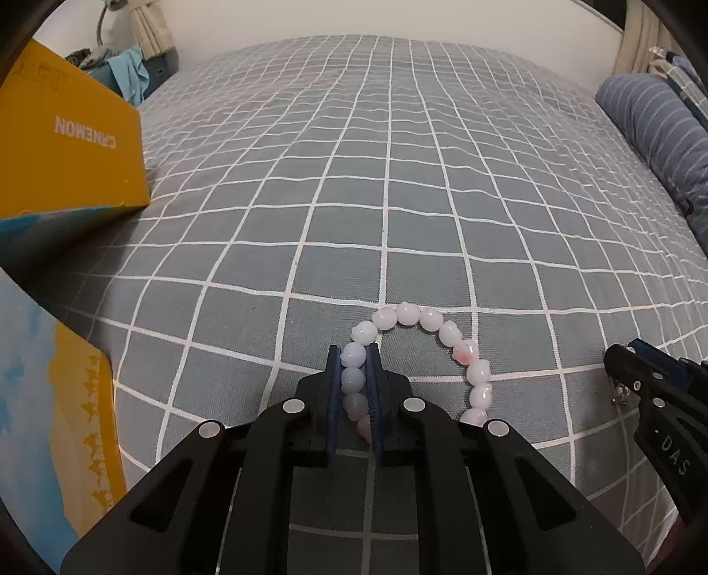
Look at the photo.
Of the spot at (383, 478) and the grey grid-checked bedspread near (309, 199), the one farther from the camera is the grey grid-checked bedspread near (309, 199).
The spot at (153, 176) has a depth from the camera of 25 cm.
The actual distance between the spot at (144, 173) and the grey grid-checked bedspread near (309, 199) is close to 20 cm.
In the real scene, the spot at (563, 393) and the spot at (390, 340) are separated by 10 cm, point to point.
Seen from the camera, of the spot at (219, 281) and the spot at (165, 419) the further one is the spot at (219, 281).
The spot at (390, 340) has a depth from the camera of 12 cm.
